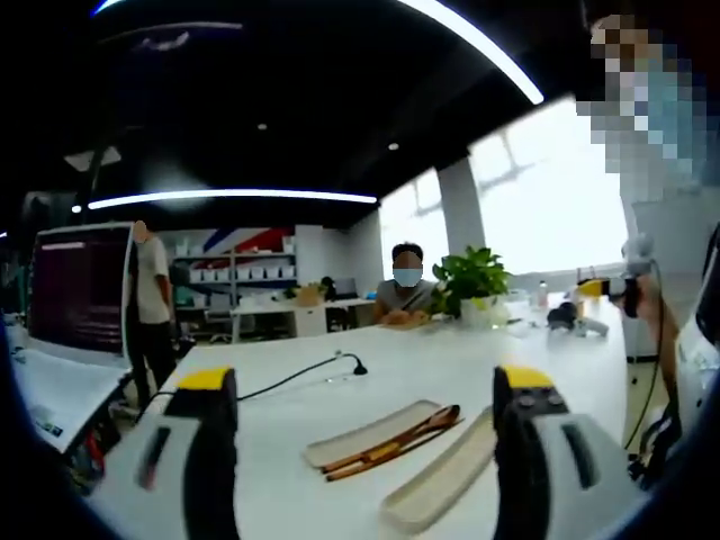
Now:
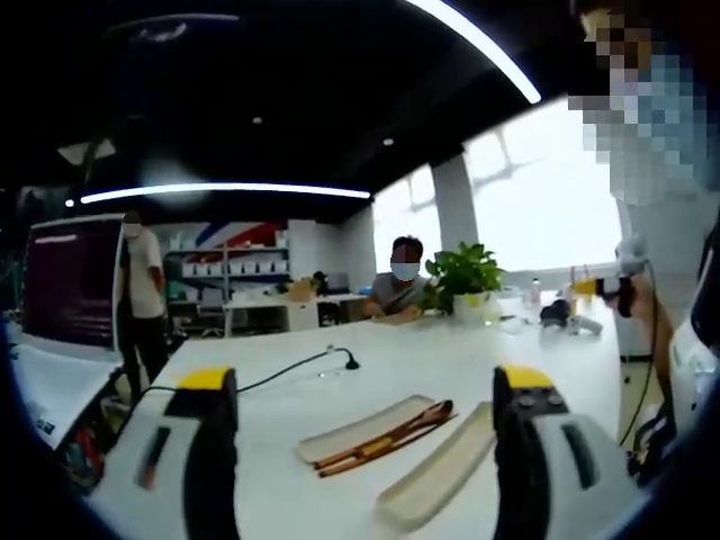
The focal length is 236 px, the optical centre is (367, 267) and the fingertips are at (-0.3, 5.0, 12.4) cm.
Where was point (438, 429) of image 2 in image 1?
[444, 433]
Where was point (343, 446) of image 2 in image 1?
[350, 450]
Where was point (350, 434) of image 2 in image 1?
[357, 439]
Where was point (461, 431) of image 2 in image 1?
[467, 436]
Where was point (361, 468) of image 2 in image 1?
[367, 472]
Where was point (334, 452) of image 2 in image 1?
[341, 457]
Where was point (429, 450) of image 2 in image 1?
[435, 454]
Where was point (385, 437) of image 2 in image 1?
[392, 441]
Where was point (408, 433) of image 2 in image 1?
[415, 438]
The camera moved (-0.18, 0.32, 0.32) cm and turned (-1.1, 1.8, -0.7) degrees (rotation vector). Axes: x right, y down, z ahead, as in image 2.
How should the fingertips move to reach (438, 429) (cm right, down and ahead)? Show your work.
In image 1: (444, 433)
Lens distortion: too large to triangulate
Depth by eye ≈ 27.9 cm
Right of the camera ≈ 10.5 cm
Down from the camera ≈ 24.0 cm
Offset = (right, down, depth) - fingertips = (10.5, 24.0, 27.9) - (-0.3, 5.0, 12.4) = (10.8, 19.0, 15.5) cm
Would closing now pinch that exact spot? no
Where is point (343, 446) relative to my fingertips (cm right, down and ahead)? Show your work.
In image 1: (350, 450)
Lens distortion: too large to triangulate
Depth by eye ≈ 25.7 cm
Right of the camera ≈ -3.3 cm
Down from the camera ≈ 24.7 cm
Offset = (right, down, depth) - fingertips = (-3.3, 24.7, 25.7) - (-0.3, 5.0, 12.4) = (-3.0, 19.7, 13.3) cm
Would closing now pinch that exact spot? no
